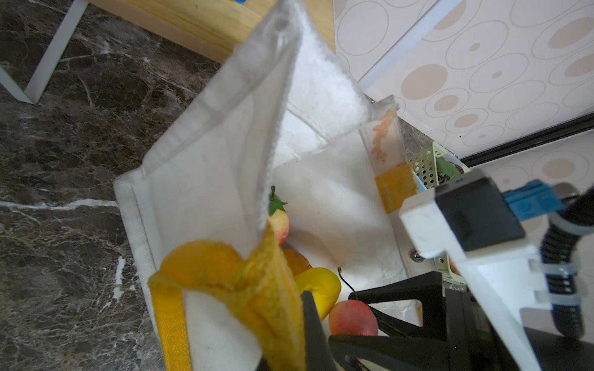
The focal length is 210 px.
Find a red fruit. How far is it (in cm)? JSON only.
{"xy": [351, 320], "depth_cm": 16.1}
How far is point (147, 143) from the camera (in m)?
0.265
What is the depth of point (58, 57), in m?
0.241
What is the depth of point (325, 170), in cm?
20.9
